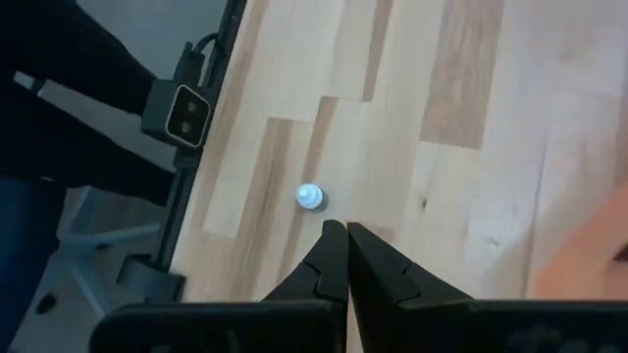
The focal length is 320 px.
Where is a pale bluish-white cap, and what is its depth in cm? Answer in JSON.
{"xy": [310, 196], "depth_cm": 22.4}
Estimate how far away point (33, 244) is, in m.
0.710
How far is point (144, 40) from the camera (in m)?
1.348
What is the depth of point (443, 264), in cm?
23.4
